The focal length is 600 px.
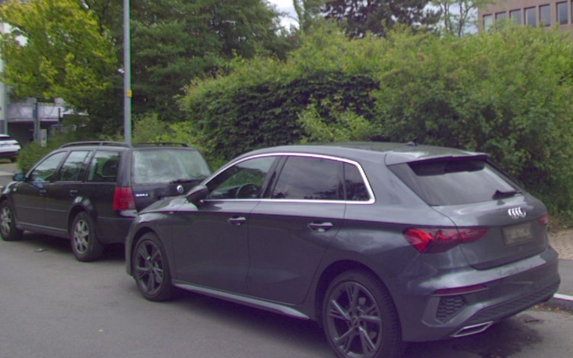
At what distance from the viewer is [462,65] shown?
8.61 m

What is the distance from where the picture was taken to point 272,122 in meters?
11.9

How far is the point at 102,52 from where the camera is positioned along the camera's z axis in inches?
814

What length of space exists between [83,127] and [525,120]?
807 inches

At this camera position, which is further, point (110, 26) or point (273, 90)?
point (110, 26)

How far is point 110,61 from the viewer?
20.5 metres

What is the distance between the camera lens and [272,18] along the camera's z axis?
76.6ft

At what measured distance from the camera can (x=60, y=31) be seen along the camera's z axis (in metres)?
20.4

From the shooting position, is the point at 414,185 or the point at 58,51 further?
the point at 58,51

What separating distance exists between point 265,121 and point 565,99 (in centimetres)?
617

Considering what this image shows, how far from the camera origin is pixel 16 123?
128 feet

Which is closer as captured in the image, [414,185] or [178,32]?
[414,185]

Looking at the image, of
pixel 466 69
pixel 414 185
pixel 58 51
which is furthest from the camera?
pixel 58 51

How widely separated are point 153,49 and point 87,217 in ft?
52.6

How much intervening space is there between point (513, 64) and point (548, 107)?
3.34 ft

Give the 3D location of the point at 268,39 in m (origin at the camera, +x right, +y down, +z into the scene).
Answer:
(-0.75, -5.76, 25.38)

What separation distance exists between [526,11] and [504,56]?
46.5 m

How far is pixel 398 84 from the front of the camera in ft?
29.2

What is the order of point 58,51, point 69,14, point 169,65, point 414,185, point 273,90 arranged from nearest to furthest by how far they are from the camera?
point 414,185 → point 273,90 → point 169,65 → point 69,14 → point 58,51

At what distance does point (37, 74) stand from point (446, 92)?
1767 cm

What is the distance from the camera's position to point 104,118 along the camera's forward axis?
2212 centimetres

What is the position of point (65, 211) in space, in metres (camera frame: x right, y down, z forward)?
(-2.81, 0.39, 8.23)

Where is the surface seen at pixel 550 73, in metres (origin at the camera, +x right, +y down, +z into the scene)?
(3.88, -1.50, 8.40)
